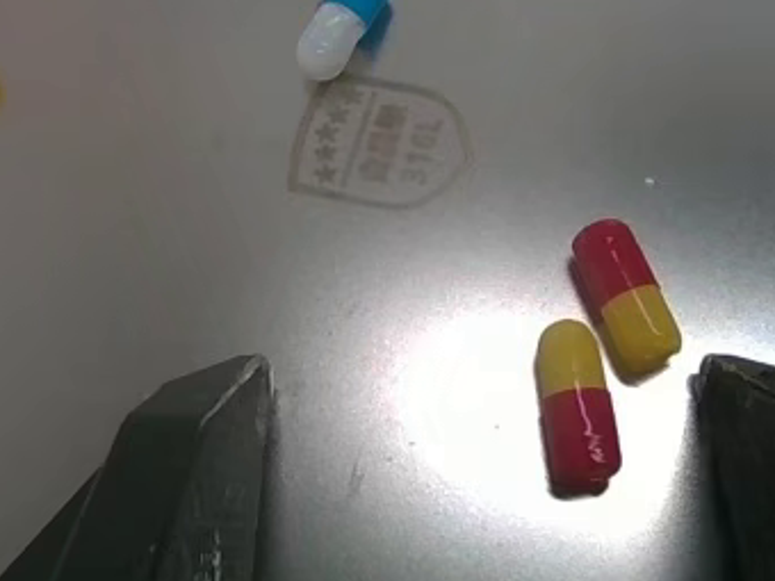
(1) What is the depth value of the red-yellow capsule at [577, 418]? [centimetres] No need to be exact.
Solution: It's about 10cm away.
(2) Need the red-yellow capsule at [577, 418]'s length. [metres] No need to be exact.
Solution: Somewhere around 0.02m.
